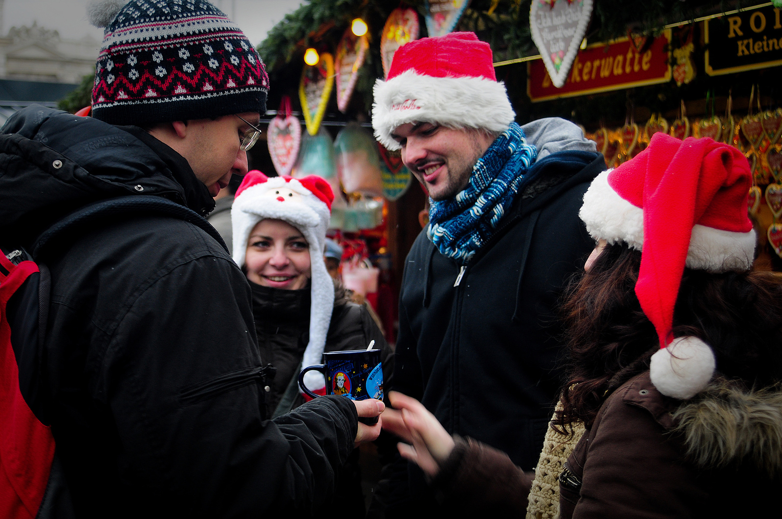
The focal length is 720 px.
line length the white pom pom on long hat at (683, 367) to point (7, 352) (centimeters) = 85
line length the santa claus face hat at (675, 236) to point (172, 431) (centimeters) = 69
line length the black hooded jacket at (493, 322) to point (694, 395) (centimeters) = 56
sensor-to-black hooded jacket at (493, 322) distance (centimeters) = 145
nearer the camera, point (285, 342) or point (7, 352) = point (7, 352)
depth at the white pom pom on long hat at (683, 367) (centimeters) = 91
